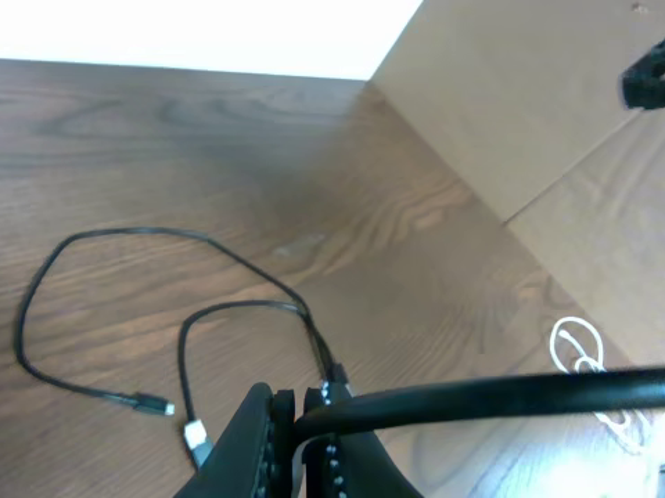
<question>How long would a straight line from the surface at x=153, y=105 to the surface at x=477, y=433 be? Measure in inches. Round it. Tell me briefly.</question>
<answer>Roughly 20 inches.</answer>
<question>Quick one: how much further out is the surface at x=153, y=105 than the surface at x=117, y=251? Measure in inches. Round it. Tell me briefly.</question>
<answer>Roughly 6 inches.</answer>
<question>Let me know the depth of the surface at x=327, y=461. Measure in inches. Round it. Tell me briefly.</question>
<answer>Approximately 3 inches.</answer>
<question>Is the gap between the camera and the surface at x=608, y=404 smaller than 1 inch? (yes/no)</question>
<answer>No</answer>
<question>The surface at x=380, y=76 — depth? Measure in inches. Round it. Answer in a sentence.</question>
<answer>The depth is 37 inches.</answer>
